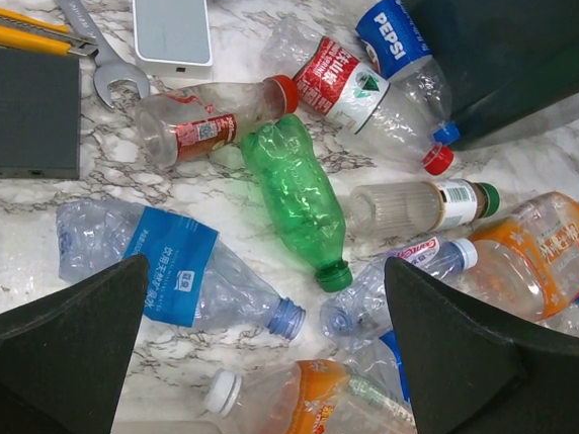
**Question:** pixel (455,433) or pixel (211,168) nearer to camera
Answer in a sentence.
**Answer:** The closer one is pixel (455,433).

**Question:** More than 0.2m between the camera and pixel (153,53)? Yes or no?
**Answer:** Yes

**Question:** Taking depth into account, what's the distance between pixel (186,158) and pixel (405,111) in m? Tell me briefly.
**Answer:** Somewhere around 0.228m.

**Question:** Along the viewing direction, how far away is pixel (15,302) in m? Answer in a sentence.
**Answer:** Pixel (15,302) sits about 0.285m away.

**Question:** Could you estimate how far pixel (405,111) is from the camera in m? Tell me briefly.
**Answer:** Depth: 0.407m.

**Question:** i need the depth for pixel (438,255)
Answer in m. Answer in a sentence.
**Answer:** I'd estimate 0.393m.

